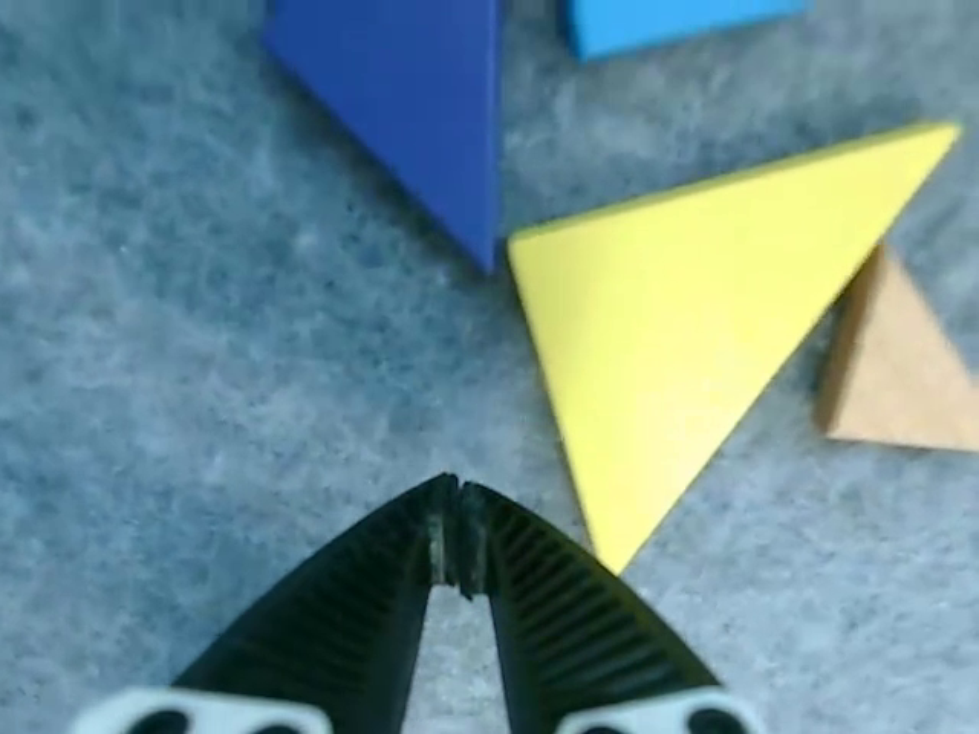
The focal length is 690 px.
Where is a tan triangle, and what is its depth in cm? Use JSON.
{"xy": [895, 369], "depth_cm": 11.4}
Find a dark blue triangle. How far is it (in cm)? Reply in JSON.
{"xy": [406, 92], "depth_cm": 10.1}
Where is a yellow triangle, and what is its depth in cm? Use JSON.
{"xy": [689, 314], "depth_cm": 11.3}
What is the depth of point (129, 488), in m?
0.137
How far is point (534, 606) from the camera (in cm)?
9.5
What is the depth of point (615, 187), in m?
0.114
